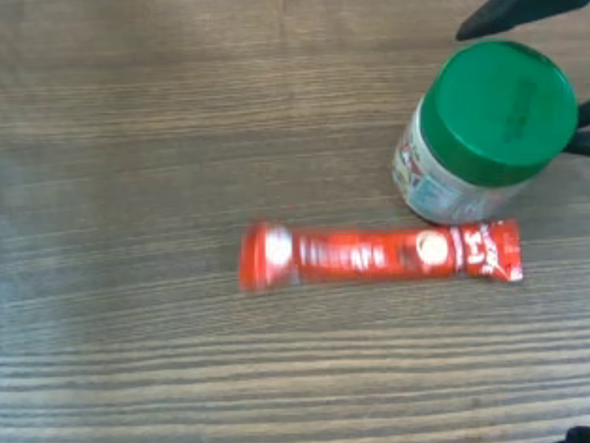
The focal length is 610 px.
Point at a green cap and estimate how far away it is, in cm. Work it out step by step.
Location: (498, 108)
Edges: (458, 176), (540, 53)
Size in the image = sqrt((540 - 458)^2 + (176 - 53)^2) = 148 px
Actual size ≈ 7.0 cm
Depth = focal length * actual size / size in the image = 610 * 7.0 / 148 = 28.9 cm
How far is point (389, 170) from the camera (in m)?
0.356
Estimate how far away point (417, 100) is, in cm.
37.1
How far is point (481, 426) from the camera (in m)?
0.313
